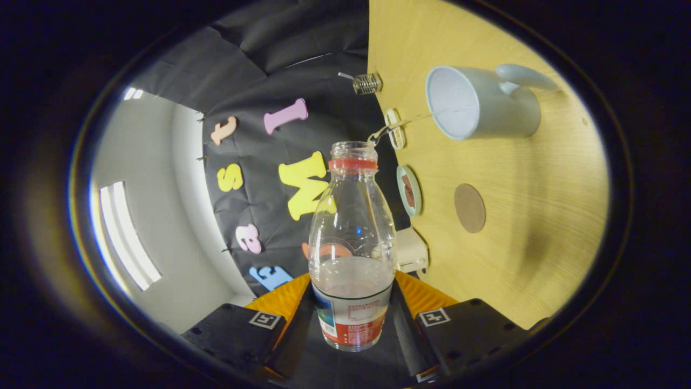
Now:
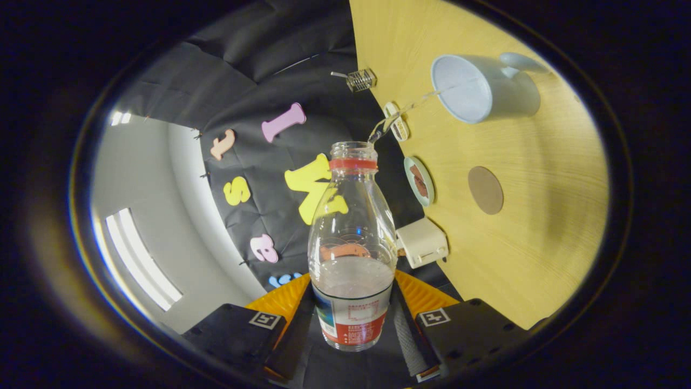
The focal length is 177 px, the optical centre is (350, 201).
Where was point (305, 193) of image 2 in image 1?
[296, 188]
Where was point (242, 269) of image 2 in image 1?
[224, 257]
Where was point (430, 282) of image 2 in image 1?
hidden
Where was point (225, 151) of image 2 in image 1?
[225, 137]
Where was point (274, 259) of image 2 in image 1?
[257, 250]
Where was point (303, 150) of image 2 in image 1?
[300, 146]
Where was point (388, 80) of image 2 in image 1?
[393, 86]
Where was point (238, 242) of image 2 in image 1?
[224, 229]
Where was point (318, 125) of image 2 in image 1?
[318, 123]
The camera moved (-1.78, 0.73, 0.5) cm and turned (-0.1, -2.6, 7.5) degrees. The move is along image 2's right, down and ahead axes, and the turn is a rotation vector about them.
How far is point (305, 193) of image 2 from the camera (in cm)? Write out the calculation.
Same point in image 1: (296, 188)
Lens distortion: small
Without the rotation = (296, 188) rotated by (0.1, 2.6, -7.5) degrees = (303, 194)
Disparity in x = 303 − 305 = -2 px, too small to triangulate
Estimated depth ≈ 95.2 cm
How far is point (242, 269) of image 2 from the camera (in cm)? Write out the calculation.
Same point in image 1: (224, 257)
Lens distortion: too large to triangulate
Estimated depth ≈ 136.9 cm
